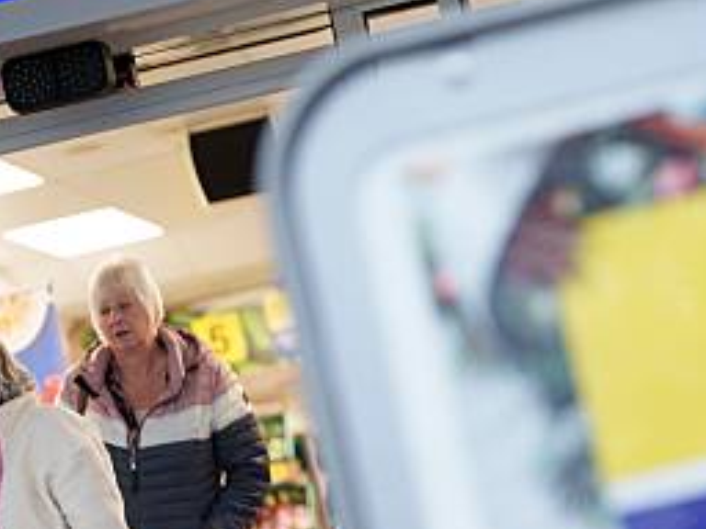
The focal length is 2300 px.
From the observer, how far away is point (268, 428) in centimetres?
1331

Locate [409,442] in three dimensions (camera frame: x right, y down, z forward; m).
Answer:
(0.04, 0.14, 1.77)

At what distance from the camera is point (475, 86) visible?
182 centimetres

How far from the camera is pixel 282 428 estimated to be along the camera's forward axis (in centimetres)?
1335

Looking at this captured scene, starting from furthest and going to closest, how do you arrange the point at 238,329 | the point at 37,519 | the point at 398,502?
1. the point at 238,329
2. the point at 37,519
3. the point at 398,502

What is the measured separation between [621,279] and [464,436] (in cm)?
18

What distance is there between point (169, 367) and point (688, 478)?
14.8ft

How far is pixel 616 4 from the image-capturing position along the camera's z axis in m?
1.81

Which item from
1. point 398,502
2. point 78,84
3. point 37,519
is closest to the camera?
point 398,502

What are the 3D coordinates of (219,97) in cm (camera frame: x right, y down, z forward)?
(-36, -45, 627)

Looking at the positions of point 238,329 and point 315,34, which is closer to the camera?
point 315,34

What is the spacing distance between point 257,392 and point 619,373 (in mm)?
12698

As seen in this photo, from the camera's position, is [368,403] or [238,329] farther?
[238,329]

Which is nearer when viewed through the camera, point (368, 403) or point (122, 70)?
point (368, 403)

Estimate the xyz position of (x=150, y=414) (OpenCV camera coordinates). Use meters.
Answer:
(-0.55, 0.41, 6.26)

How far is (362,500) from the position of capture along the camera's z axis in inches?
69.5

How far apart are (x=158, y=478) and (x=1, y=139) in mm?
1018

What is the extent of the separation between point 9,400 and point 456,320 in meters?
3.51

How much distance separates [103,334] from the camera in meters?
6.27

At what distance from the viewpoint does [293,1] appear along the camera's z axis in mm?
6113

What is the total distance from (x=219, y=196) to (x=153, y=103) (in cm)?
330

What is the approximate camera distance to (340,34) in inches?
242

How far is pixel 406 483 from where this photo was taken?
5.77 ft
